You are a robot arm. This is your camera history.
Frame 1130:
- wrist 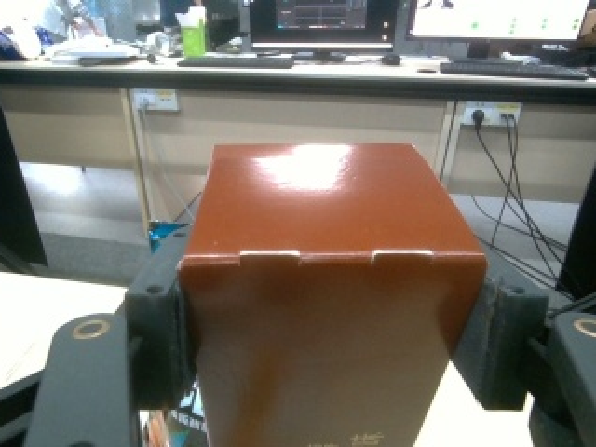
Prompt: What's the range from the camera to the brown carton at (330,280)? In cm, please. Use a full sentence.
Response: The camera sees the brown carton at (330,280) at a depth of 7.2 centimeters.

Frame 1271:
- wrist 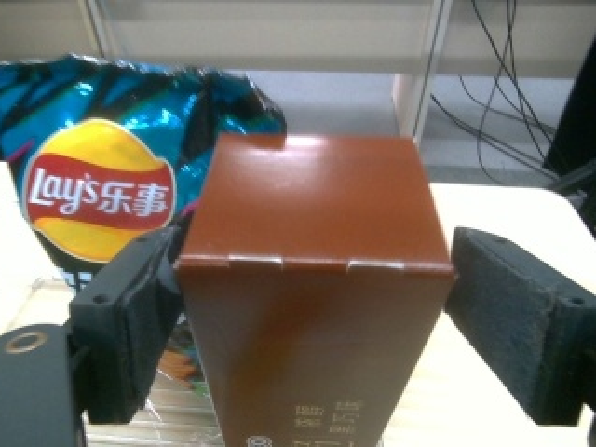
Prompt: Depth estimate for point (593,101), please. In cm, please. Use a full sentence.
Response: The range from the camera to point (593,101) is 107.6 centimeters.

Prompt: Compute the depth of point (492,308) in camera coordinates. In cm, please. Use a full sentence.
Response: The camera sees point (492,308) at a depth of 8.3 centimeters.

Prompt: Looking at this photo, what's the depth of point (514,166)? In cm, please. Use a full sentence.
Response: The camera sees point (514,166) at a depth of 160.1 centimeters.

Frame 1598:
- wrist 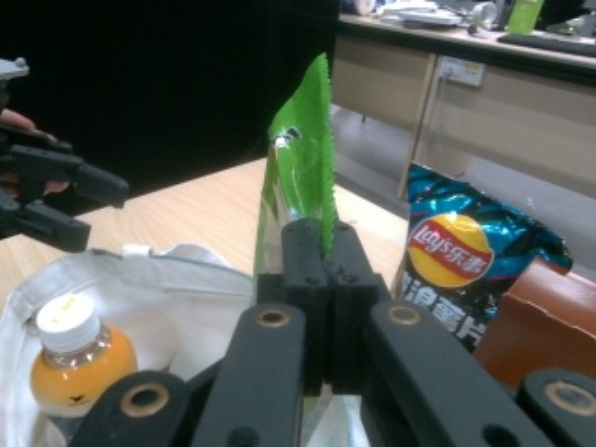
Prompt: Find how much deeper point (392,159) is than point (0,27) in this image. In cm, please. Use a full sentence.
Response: Point (392,159) is more remote from the camera than point (0,27) by 138.5 centimeters.

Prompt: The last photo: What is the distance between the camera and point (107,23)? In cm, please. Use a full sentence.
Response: Point (107,23) sits 115.0 centimeters from the camera.

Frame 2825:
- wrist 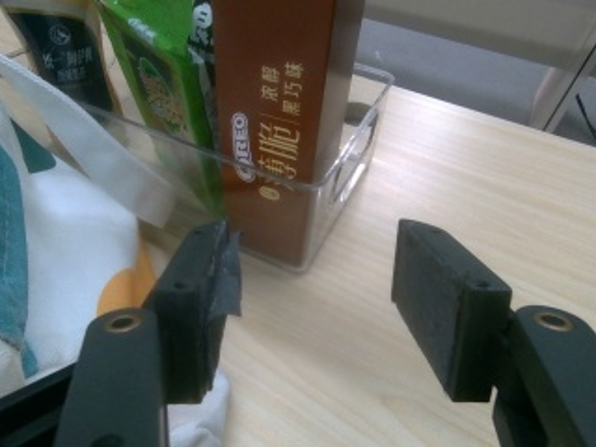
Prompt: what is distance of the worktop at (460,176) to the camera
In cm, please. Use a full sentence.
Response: Along the camera's viewing axis, the worktop at (460,176) is 36.2 centimeters out.

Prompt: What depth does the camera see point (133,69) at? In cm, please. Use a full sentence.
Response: From the lens, point (133,69) is about 24.3 centimeters away.

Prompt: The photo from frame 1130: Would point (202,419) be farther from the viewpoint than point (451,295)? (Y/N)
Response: Y

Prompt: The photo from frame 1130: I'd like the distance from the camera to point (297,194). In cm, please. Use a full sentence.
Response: The picture puts point (297,194) at a depth of 8.5 centimeters.

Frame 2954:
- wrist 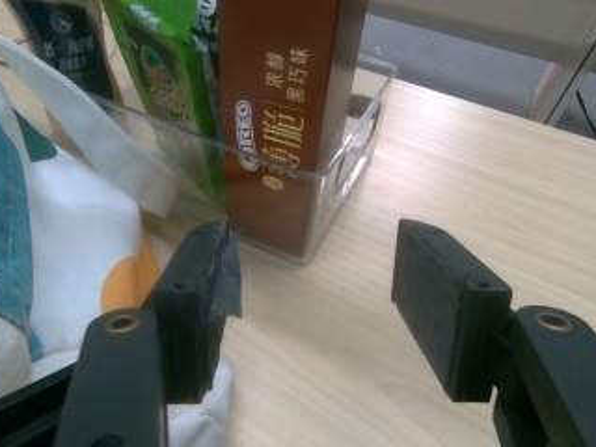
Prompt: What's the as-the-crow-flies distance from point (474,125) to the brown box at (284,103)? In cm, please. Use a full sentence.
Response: The 3D distance between point (474,125) and the brown box at (284,103) comes to 29.1 centimeters.

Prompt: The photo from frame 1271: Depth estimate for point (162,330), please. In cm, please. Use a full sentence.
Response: Point (162,330) has a depth from the camera of 8.2 centimeters.

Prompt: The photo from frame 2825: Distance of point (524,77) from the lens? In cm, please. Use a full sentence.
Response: Point (524,77) sits 202.4 centimeters from the camera.

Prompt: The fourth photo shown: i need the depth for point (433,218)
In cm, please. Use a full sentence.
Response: The depth at point (433,218) is 31.9 centimeters.

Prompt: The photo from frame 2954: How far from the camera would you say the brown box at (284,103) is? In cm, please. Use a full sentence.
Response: From where the picture was taken, the brown box at (284,103) is about 18.9 centimeters away.

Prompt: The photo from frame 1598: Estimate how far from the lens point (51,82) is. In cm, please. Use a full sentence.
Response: The estimated depth of point (51,82) from the camera is 110.9 centimeters.

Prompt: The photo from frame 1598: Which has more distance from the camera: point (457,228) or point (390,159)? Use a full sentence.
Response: Seen from the camera, of point (390,159) and point (457,228) the further one is point (390,159).

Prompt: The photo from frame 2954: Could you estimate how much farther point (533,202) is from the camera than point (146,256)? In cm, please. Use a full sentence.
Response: The extra depth of point (533,202) over point (146,256) is 13.2 centimeters.

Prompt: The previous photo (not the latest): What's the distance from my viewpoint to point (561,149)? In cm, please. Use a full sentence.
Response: The distance from the camera to point (561,149) comes out to 40.7 centimeters.

